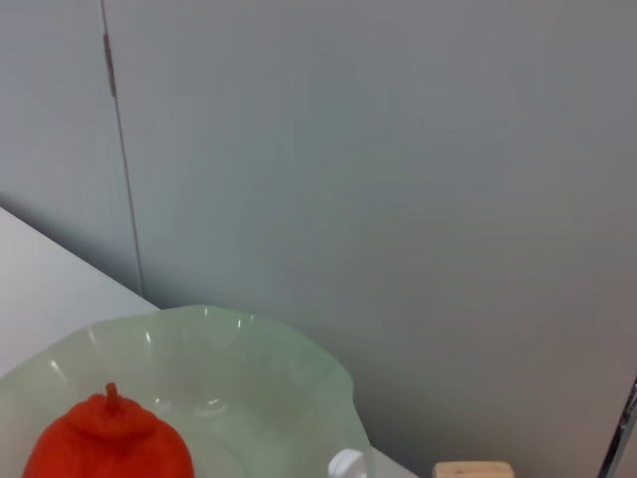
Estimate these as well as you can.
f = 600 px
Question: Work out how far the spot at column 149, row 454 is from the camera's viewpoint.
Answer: Maybe 311 mm.

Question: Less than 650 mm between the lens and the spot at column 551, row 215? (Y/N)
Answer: Y.

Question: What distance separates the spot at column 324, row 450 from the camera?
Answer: 335 mm from the camera.

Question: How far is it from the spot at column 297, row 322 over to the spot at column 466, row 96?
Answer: My estimate is 215 mm.

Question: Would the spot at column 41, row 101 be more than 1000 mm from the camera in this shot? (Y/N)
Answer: N.

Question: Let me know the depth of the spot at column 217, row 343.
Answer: Around 405 mm.

